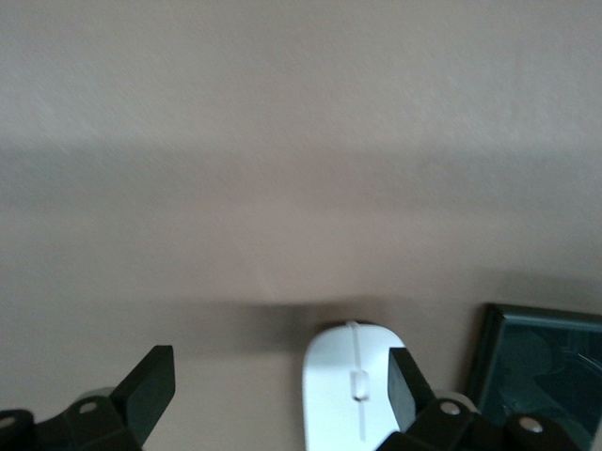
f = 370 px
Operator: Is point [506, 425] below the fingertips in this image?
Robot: Yes.
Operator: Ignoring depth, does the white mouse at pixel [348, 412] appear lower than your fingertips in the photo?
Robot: Yes.
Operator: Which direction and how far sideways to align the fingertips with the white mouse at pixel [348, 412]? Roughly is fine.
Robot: My estimate is 3 centimeters to the right.
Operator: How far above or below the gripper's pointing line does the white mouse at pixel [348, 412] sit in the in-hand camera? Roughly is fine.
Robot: The white mouse at pixel [348, 412] is 3 centimeters down.
